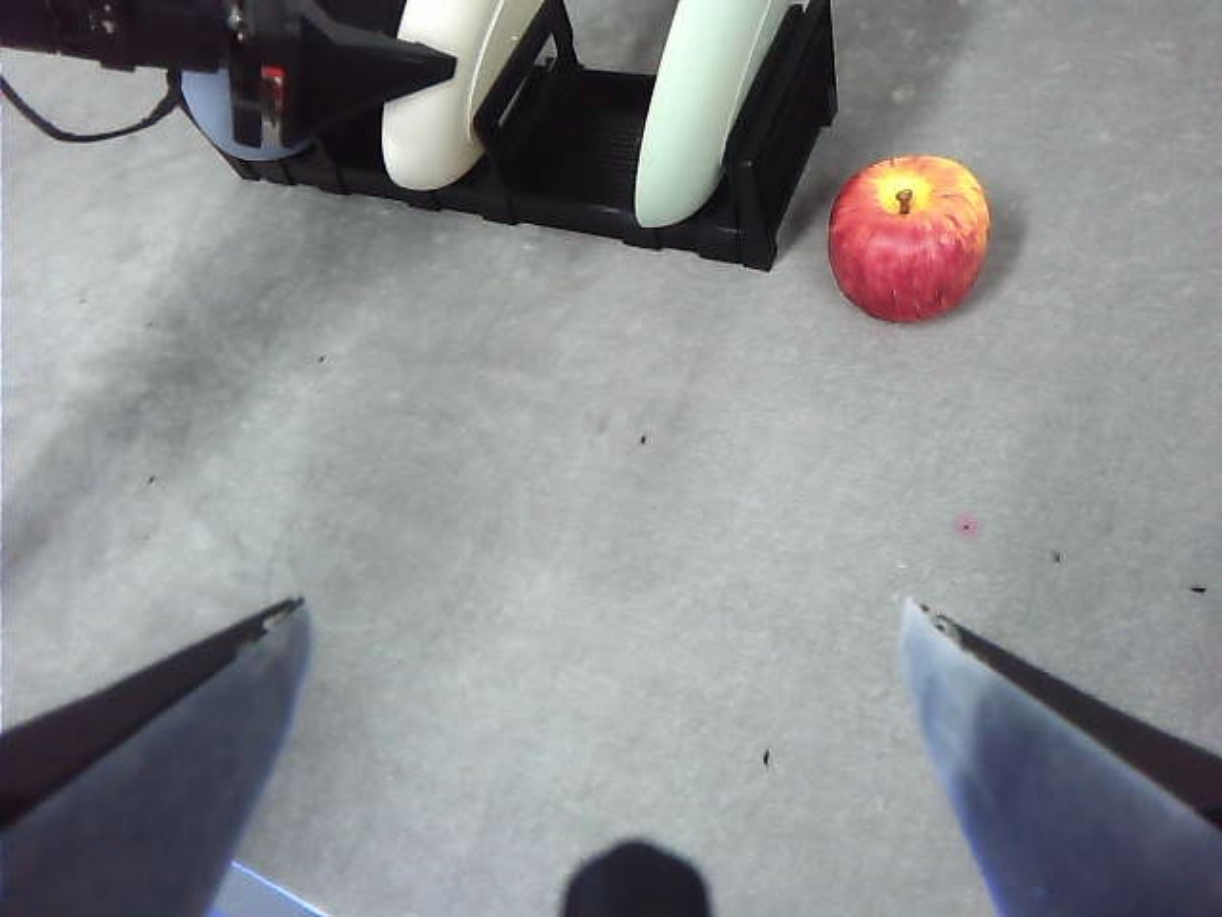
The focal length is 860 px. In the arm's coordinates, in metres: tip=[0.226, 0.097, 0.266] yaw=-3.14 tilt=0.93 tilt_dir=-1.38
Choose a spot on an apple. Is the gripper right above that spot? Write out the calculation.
Apple: pixel (911, 237)
Where the gripper would land: (769, 834)
Error right in the picture ≈ 0.086 m
Error up in the picture ≈ 0.229 m
Picture right, in the arm's axes = (cos(yaw), sin(yaw)) = (cos(-3.14), sin(-3.14)) = (-1.000, -0.002)
Picture up, in the arm's axes = (-sin(yaw), cos(yaw)) = (0.002, -1.000)
Move = error right · picture right + error up · picture up = 0.086 · (-1.000, -0.002) + 0.229 · (0.002, -1.000) = (-0.086, -0.229) m
New position = tip + move = (0.226, 0.097) + (-0.086, -0.229) = (0.140, -0.132) m
Distance to move = √((-0.086)² + (-0.229)²) = 0.245 m
Lined up (within 0.02 m)? 0.245 ≥ 0.02, so no
